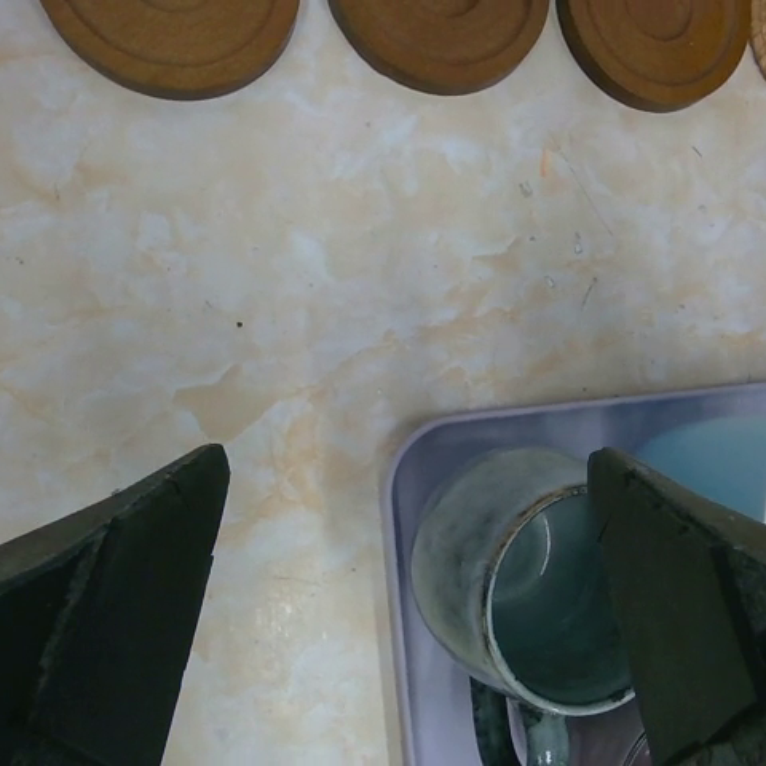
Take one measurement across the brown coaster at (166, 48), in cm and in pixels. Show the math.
Actual size ≈ 8.3 cm
Opposite edges: (74, 50), (281, 50)
Apparent size = 281 - 74 = 207 px
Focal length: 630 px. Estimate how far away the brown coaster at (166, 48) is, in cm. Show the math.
Distance from the camera = focal length × actual size / apparent size = 630 × 8.3 / 207 = 25.3 cm
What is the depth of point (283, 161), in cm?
27.8
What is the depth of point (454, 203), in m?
0.30
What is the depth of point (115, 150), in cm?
26.1
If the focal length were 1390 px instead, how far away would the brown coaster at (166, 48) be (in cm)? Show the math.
Distance from the camera = focal length × actual size / apparent size = 1390 × 8.3 / 207 = 55.7 cm
